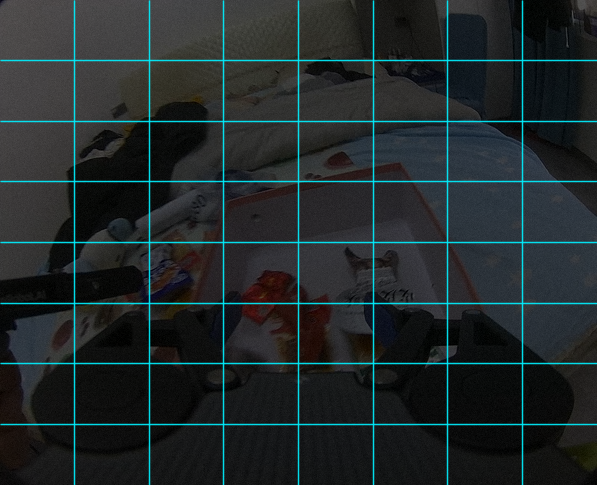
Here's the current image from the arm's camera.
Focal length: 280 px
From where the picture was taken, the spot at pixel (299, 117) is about 34 in away.
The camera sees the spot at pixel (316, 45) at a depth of 64 in.
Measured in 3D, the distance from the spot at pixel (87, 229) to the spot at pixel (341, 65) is 60 in.
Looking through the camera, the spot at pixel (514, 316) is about 11 in away.
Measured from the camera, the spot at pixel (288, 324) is 15 in away.
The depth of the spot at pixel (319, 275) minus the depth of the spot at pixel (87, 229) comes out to -11 in.
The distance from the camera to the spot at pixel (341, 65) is 56 in.
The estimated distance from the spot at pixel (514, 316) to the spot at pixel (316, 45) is 77 in.
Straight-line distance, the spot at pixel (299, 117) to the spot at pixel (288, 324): 28 in.
